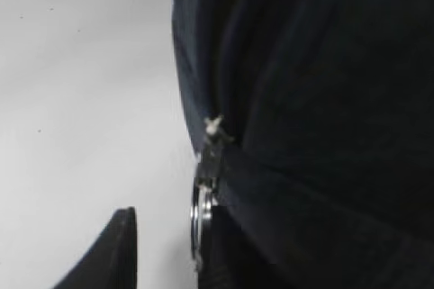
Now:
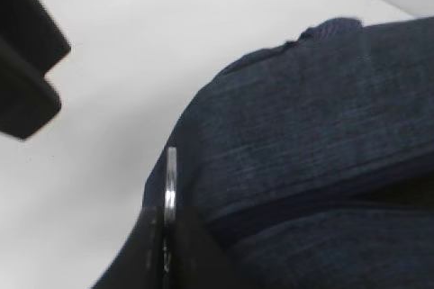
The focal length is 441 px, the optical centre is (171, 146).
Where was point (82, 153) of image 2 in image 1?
[85, 0]
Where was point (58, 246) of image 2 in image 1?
[62, 111]
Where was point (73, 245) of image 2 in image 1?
[82, 108]
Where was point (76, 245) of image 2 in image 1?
[86, 107]
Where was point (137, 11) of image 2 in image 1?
out of view
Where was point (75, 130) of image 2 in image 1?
out of view
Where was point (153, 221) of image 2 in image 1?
on the gripper
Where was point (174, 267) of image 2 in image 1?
on the gripper
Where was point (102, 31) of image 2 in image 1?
out of view
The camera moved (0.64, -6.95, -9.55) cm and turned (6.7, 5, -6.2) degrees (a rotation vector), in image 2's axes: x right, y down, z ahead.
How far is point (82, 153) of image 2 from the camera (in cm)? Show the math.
Same point in image 1: (85, 0)
Lens distortion: small
Without the rotation = (85, 0) rotated by (-6.7, -5, 6.2) degrees = (61, 43)
Parallax in y = 43 − 153 = -110 px
Pixels from centre = 43 − 146 = -103 px
Depth = (focal length × move down − pixels from centre × move ahead) / parallax = (441 × (-6.95) − (-103) × (-9.55)) / (-110) = (-3064.95 − 983.65) / (-110) = -4048.6 / (-110) = 36.8 cm
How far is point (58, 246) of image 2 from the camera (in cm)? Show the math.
Same point in image 1: (62, 111)
Lens distortion: small
Without the rotation = (62, 111) rotated by (-6.7, -5, 6.2) degrees = (22, 148)
Parallax in y = 148 − 246 = -98 px
Pixels from centre = 148 − 146 = 2 px
Depth = (focal length × move down − pixels from centre × move ahead) / parallax = (441 × (-6.95) − 2 × (-9.55)) / (-98) = (-3064.95 − (-19.1)) / (-98) = -3045.85 / (-98) = 31.1 cm
